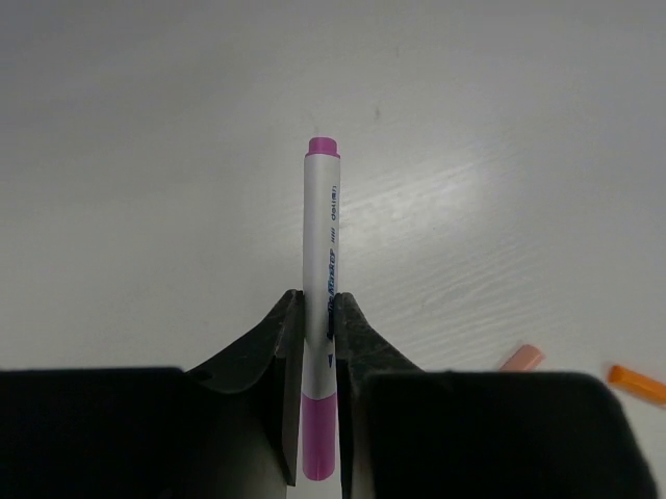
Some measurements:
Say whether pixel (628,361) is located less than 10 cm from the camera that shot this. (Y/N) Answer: N
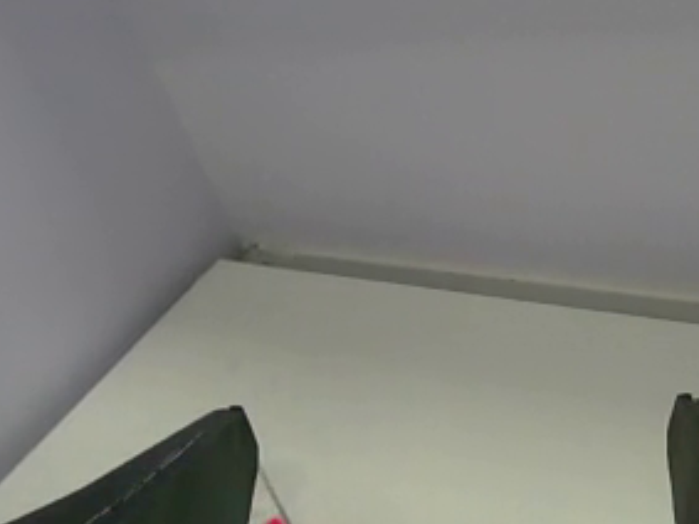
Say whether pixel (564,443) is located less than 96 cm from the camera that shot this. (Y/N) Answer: Y
